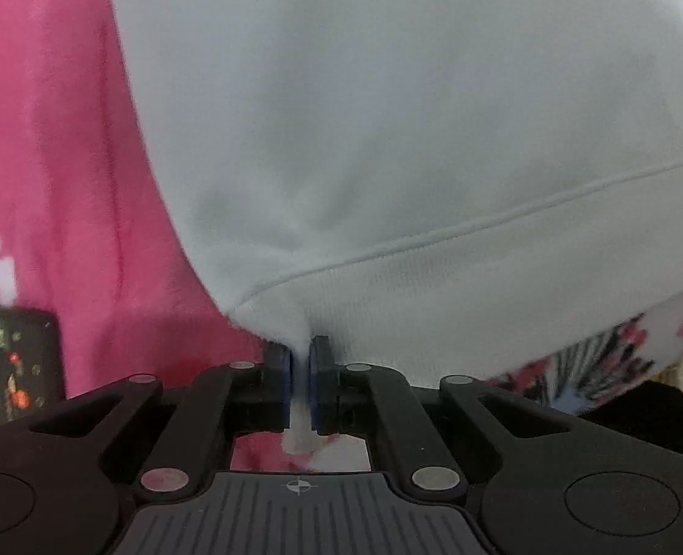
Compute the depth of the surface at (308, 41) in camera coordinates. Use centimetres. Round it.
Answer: Approx. 12 centimeters
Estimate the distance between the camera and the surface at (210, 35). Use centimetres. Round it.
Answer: Approx. 12 centimeters
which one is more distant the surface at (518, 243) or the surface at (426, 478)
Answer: The surface at (518, 243)
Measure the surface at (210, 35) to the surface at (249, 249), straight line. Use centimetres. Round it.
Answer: Approx. 7 centimeters
